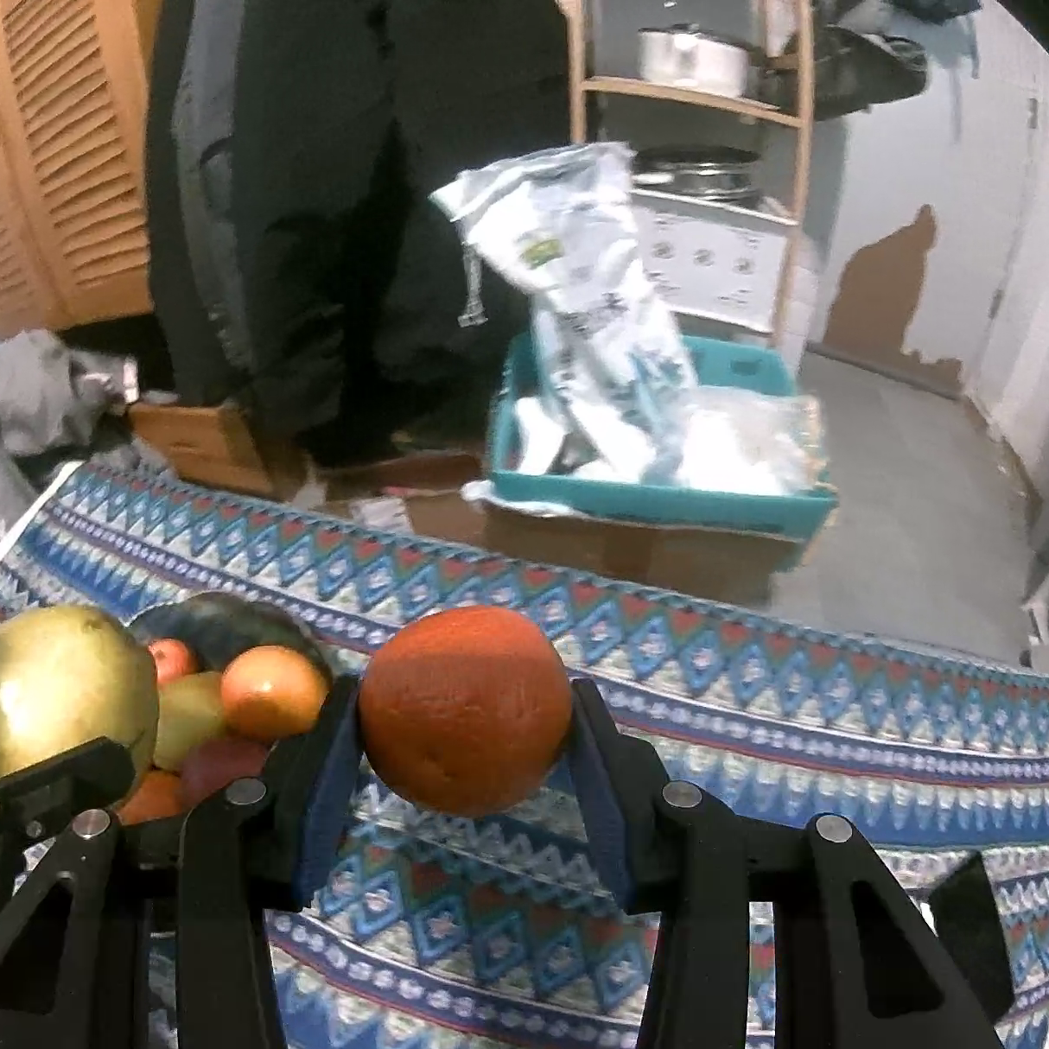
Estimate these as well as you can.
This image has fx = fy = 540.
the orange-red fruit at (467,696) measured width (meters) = 0.043
